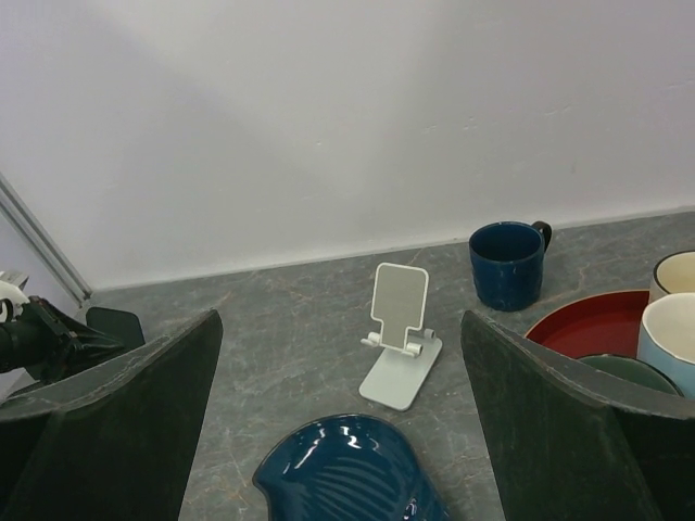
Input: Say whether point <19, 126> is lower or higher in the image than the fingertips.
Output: higher
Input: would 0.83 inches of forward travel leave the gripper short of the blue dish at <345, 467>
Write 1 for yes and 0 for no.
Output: 1
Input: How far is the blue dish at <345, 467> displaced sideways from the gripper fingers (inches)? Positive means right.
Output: +0.1
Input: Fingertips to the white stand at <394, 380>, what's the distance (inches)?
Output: 14.6
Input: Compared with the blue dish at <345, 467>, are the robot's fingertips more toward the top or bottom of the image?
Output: top
